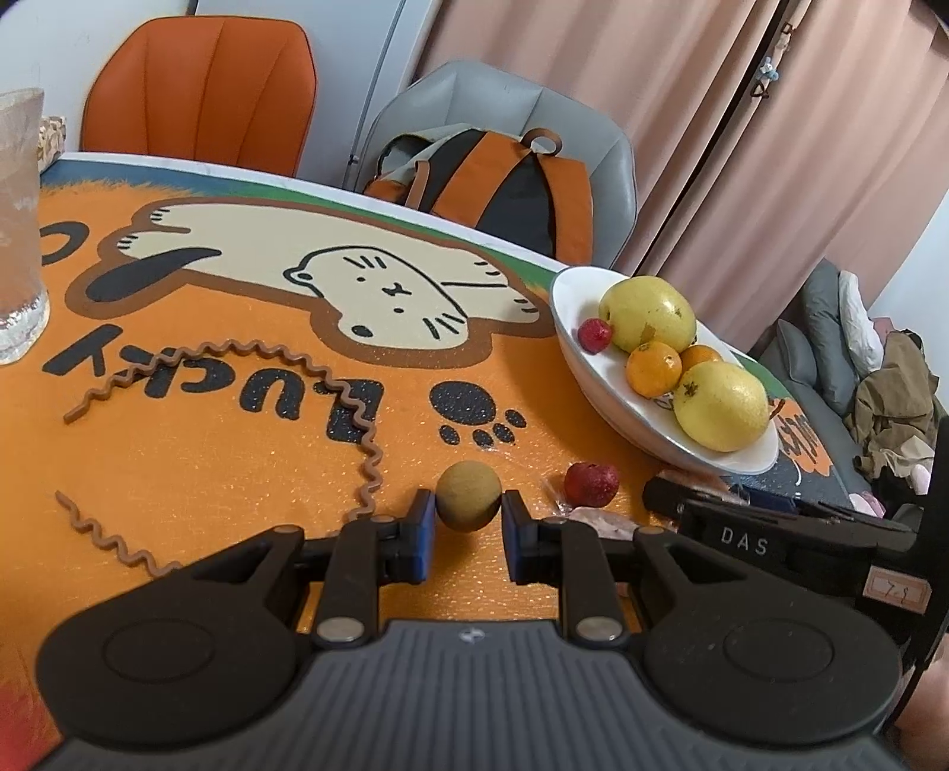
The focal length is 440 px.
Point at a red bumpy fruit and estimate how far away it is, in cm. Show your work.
Pixel: (592, 484)
Opposite edges: (590, 507), (591, 462)
Apparent span = sqrt((591 - 590)^2 + (507 - 462)^2) = 45 px
True span: about 2.1 cm
Depth = focal length * true span / apparent span = 440 * 2.1 / 45 = 20.5 cm
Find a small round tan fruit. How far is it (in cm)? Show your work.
Pixel: (469, 496)
Opposite edges: (468, 460), (468, 532)
Apparent span = 532 - 460 = 72 px
True span: about 2.6 cm
Depth = focal length * true span / apparent span = 440 * 2.6 / 72 = 15.9 cm
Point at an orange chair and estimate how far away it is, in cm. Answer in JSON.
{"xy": [202, 89], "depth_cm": 59.4}
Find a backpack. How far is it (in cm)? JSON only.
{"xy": [505, 178], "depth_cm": 61.1}
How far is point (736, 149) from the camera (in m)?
1.168
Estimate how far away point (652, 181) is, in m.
1.296
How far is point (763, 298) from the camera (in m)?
1.637
